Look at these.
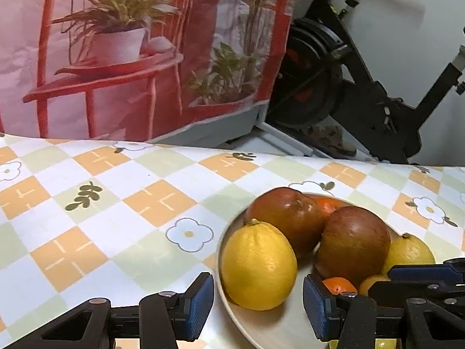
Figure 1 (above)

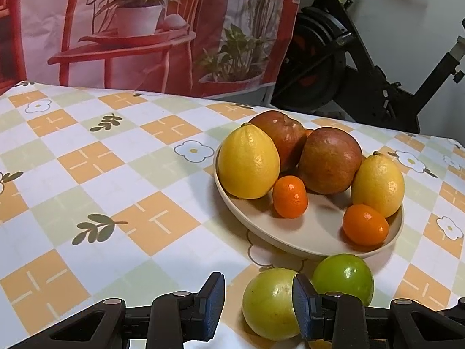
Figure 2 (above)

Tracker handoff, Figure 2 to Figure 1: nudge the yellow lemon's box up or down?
down
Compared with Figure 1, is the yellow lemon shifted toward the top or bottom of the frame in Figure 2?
top
